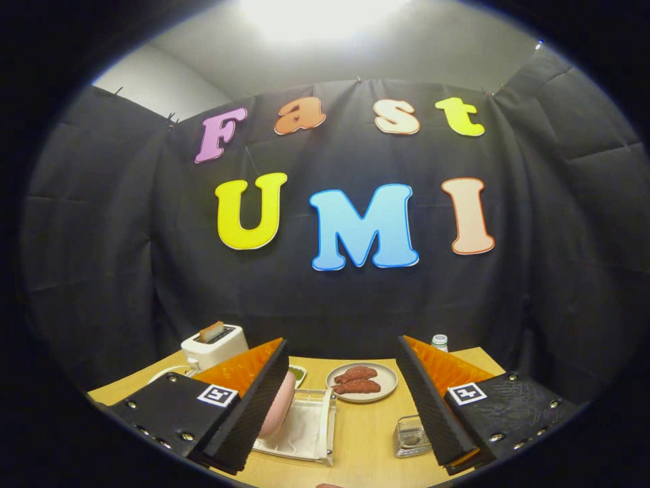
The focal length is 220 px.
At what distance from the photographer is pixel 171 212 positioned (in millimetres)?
847

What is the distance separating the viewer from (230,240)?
30.73 inches

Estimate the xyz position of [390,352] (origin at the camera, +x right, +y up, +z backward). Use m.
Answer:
(0.218, -0.428, -0.657)

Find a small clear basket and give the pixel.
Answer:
(411, 437)

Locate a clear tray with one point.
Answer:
[306,431]

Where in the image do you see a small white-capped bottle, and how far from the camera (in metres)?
(440, 342), 0.409 metres

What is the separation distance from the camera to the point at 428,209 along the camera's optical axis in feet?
2.169

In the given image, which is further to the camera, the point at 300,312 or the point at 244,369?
the point at 300,312

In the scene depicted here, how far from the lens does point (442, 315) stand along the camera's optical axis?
0.629 metres

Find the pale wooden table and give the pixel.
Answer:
(367, 440)

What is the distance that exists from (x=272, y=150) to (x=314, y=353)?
886 mm

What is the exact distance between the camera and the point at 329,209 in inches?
28.61

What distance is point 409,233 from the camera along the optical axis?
669 millimetres

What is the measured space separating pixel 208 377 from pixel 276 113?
103.9cm

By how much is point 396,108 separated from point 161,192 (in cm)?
116.8

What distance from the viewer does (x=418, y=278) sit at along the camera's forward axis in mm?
655

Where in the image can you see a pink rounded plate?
(277, 407)

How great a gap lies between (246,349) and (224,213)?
0.570 m

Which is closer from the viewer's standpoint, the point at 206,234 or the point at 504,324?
the point at 504,324

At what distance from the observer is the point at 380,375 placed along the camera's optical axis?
52.2 centimetres

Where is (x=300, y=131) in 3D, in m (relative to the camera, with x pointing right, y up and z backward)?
(-0.108, 0.512, -0.772)

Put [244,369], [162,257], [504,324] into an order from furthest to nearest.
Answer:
[162,257] → [504,324] → [244,369]
